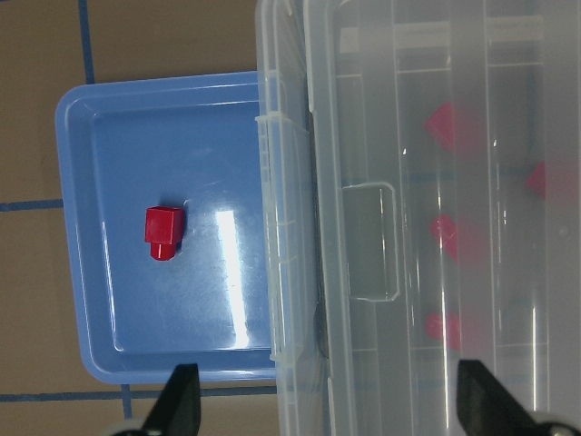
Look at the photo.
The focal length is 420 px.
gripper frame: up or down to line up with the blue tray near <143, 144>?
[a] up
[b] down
a

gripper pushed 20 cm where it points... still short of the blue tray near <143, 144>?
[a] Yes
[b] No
a

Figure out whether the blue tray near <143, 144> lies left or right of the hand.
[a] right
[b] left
b

